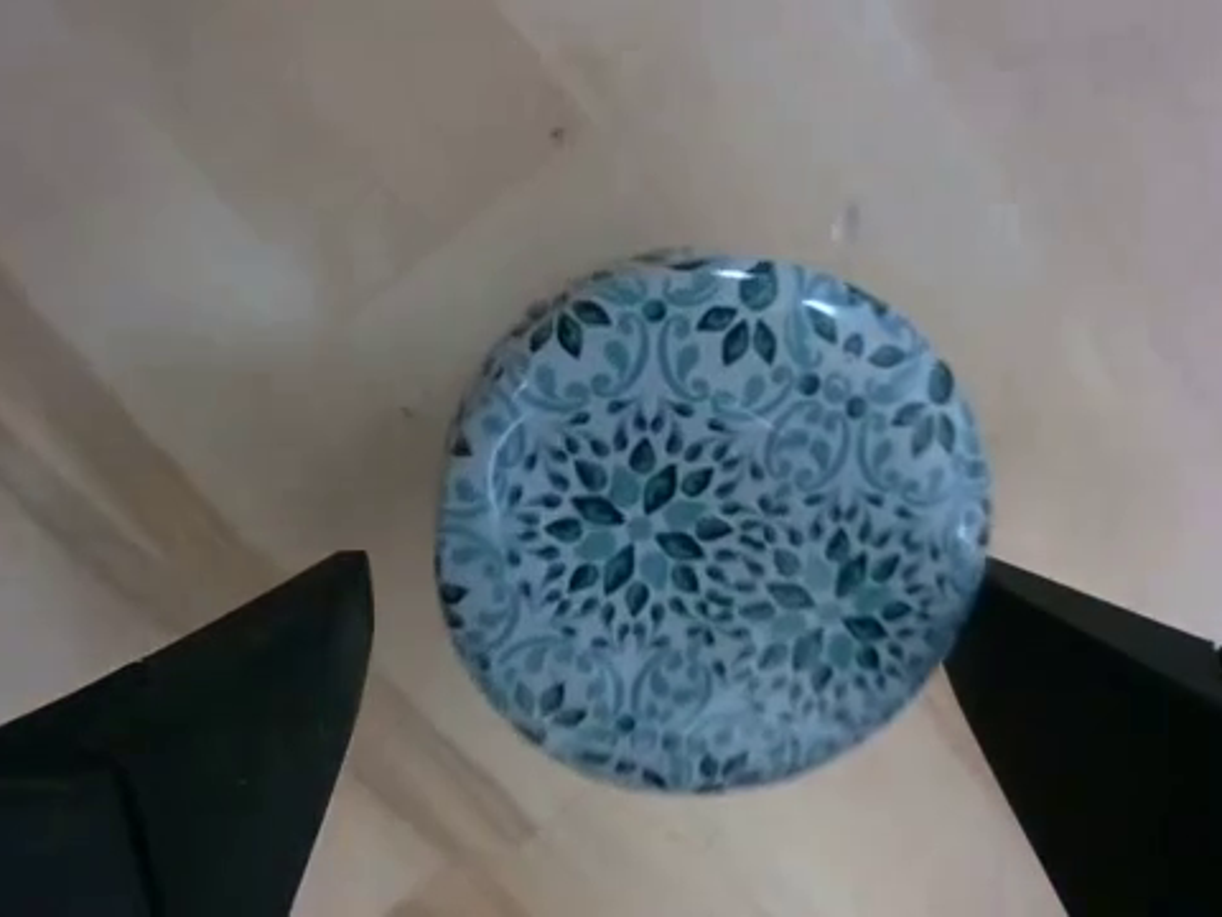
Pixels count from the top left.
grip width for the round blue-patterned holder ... 6.0 centimetres
